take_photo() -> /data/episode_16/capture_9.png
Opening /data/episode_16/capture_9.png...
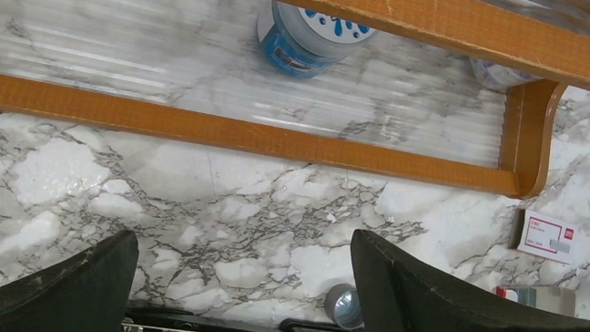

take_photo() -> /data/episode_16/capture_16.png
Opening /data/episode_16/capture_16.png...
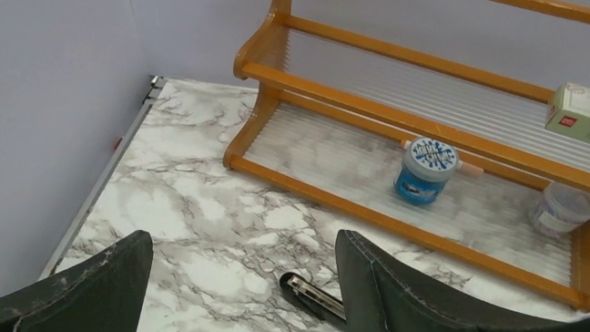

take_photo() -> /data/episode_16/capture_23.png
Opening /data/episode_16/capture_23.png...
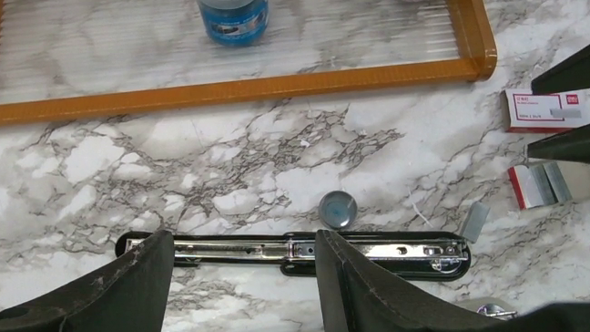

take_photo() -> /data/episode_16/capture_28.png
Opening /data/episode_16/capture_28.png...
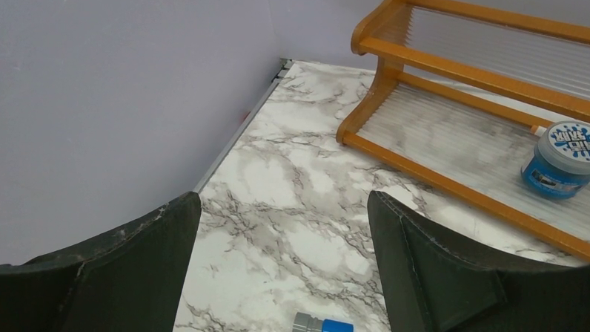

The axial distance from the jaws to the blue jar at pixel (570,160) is 131 millimeters.
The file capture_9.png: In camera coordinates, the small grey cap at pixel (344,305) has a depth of 311 millimeters.
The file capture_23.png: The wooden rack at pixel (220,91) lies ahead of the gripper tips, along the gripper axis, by 219 millimeters.
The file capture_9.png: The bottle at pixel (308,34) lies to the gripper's right.
